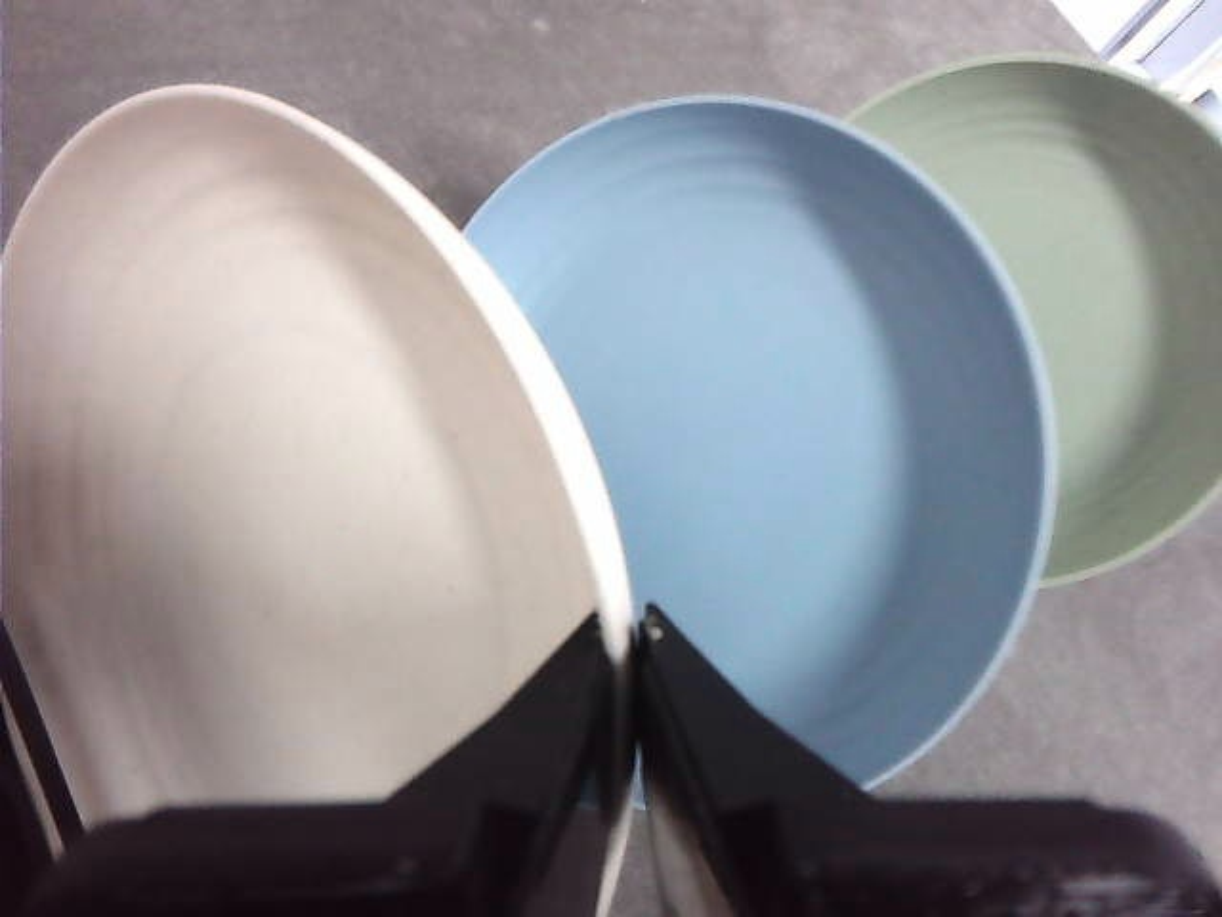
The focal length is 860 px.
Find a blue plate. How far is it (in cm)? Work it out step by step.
Location: (791, 344)
Edges: (666, 102), (952, 719)
Size in pixels = √((952 − 666)² + (719 − 102)²) = 680 px
True size ≈ 18.2 cm
Depth = focal length × true size ÷ size in pixels = 860 × 18.2 ÷ 680 = 23.0 cm
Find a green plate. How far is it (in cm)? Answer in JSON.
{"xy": [1089, 176], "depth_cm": 32.7}
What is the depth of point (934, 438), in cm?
22.9
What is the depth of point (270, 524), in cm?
18.1
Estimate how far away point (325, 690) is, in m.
0.181
